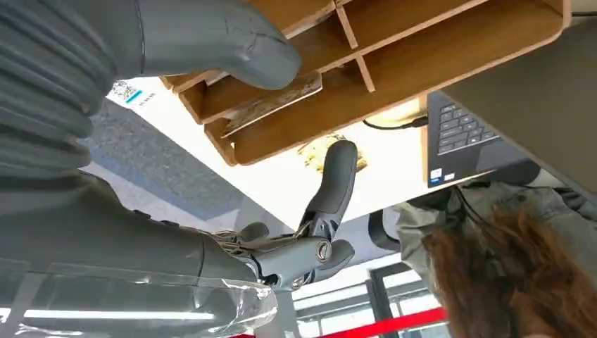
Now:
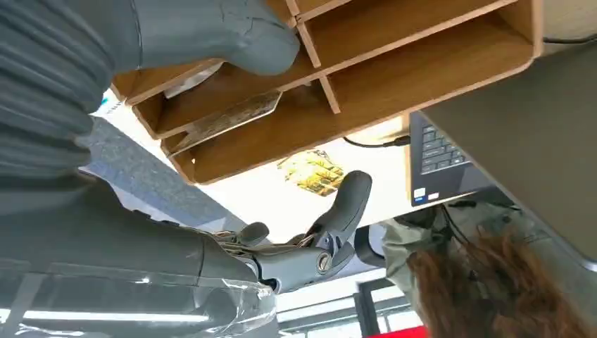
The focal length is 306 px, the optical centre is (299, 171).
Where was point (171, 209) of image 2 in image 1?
[183, 203]
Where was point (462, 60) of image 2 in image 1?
[491, 35]
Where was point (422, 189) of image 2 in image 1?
[439, 170]
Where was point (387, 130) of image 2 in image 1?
[405, 112]
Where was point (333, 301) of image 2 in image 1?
[346, 288]
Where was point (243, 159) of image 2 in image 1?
[282, 140]
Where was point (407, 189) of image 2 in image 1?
[424, 170]
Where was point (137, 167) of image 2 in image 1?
[150, 163]
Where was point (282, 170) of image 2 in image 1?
[302, 155]
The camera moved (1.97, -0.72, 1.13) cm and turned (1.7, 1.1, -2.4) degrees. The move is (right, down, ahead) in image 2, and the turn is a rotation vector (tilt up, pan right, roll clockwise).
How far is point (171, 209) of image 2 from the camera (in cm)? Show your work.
Same point in image 1: (183, 203)
Lens distortion: small
Corrected for the turn = (183, 203) rotated by (-1.7, -1.1, 2.4) degrees = (174, 207)
Shift in x = 174 − 171 = 3 px, too small to triangulate
Estimated depth ≈ 185.6 cm
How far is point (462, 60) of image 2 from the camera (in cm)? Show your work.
Same point in image 1: (491, 35)
Lens distortion: small
Corrected for the turn = (491, 35) rotated by (-1.7, -1.1, 2.4) degrees = (486, 55)
Shift in x = 486 − 462 = 24 px
Pixels from centre = 486 − 299 = 187 px
Depth = (focal length × move right − pixels from centre × move ahead) / shift = (306 × 1.97 − 187 × 1.13) / 24 = (602.82 − 211.31) / 24 = 391.51 / 24 = 16.3 cm
